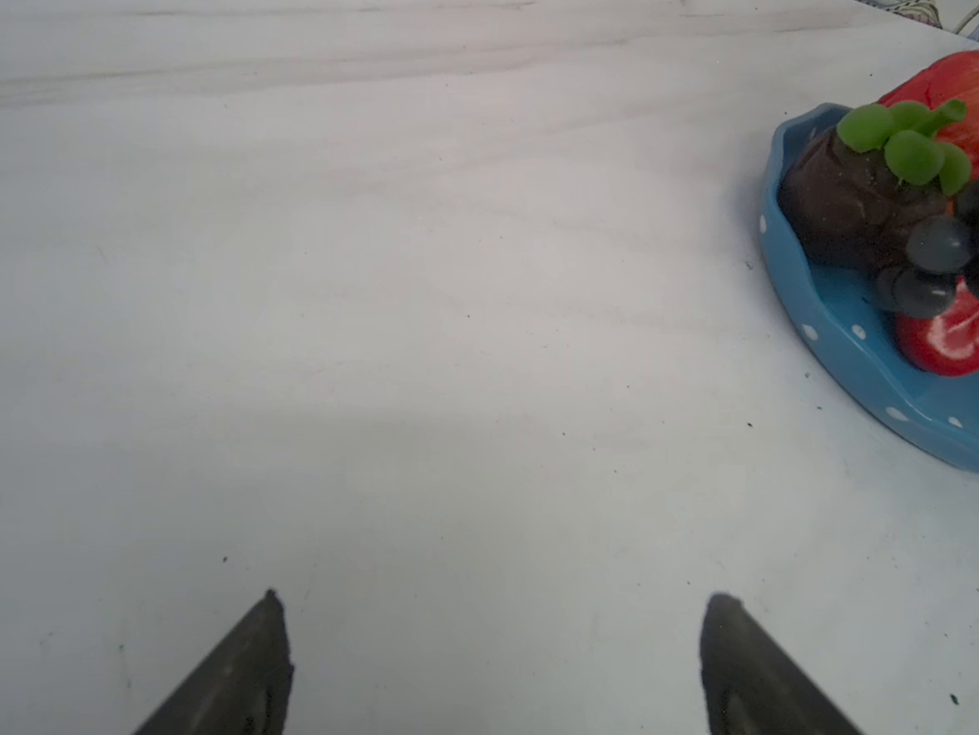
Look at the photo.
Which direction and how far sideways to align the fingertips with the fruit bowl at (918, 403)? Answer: 17.4 cm to the right, approximately.
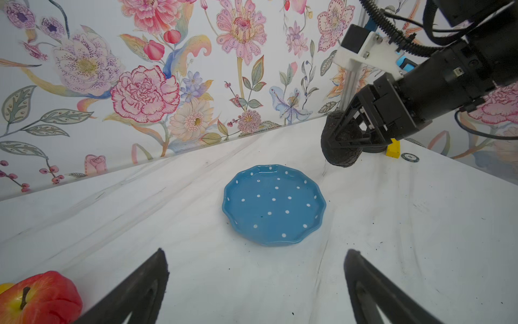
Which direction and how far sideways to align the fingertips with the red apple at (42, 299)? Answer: 22.2 cm to the left, approximately.
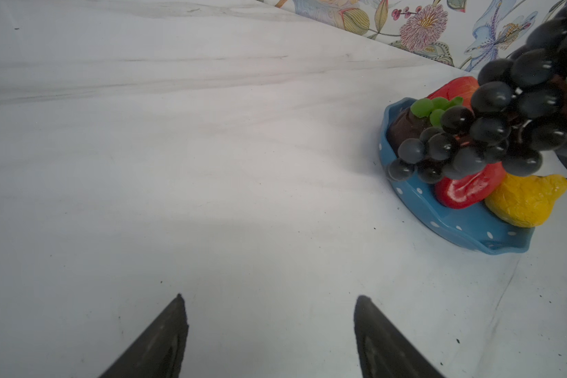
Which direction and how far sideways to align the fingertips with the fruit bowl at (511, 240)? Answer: 24.9 cm to the right, approximately.
